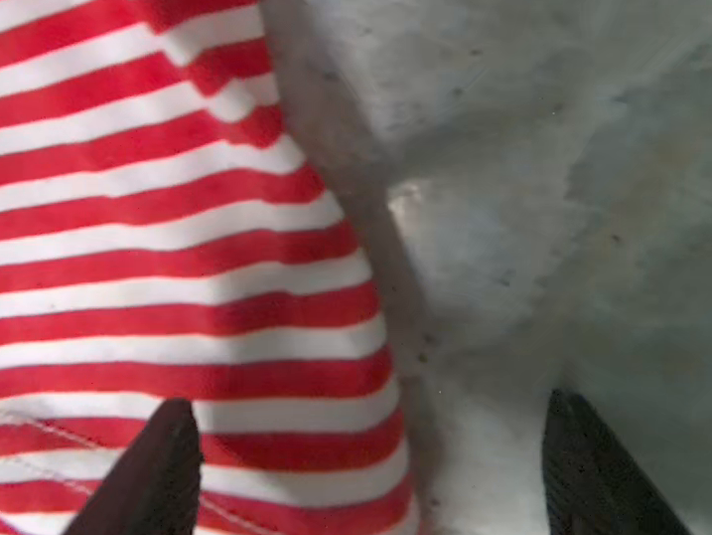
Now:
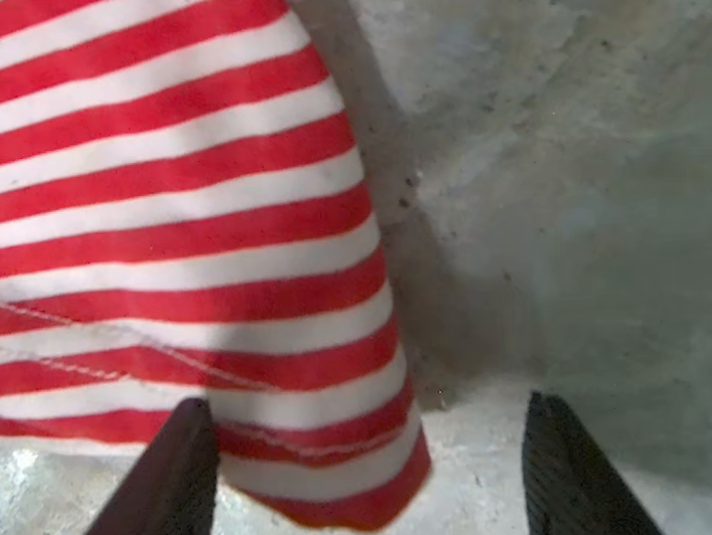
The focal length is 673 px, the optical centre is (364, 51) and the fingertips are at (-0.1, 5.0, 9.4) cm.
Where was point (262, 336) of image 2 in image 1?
[283, 486]
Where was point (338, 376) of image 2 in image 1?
[354, 531]
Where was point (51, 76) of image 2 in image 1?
[96, 215]
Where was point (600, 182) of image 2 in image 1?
[608, 360]
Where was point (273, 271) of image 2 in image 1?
[299, 423]
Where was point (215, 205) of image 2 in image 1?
[246, 352]
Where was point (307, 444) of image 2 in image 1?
out of view
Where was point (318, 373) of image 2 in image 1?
[336, 527]
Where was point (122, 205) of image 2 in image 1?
[156, 340]
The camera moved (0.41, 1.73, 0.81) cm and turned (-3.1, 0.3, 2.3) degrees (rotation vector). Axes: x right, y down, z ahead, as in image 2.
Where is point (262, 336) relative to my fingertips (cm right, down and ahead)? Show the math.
In image 1: (283, 486)
Lens distortion: small, but non-square pixels can throw off triangulation
Depth ≈ 9.3 cm
Right of the camera ≈ -1.4 cm
Down from the camera ≈ 3.7 cm
Offset = (right, down, depth) - fingertips = (-1.4, 3.7, 9.3) - (-0.1, 5.0, 9.4) = (-1.3, -1.3, -0.1) cm
Between the fingers? maybe
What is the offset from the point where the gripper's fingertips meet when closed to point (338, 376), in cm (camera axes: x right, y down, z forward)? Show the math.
In image 1: (354, 531)
Lens distortion: small, but non-square pixels can throw off triangulation
Depth ≈ 9.0 cm
Right of the camera ≈ -0.4 cm
Down from the camera ≈ 4.1 cm
Offset = (right, down, depth) - fingertips = (-0.4, 4.1, 9.0) - (-0.1, 5.0, 9.4) = (-0.3, -0.9, -0.4) cm
Between the fingers? maybe
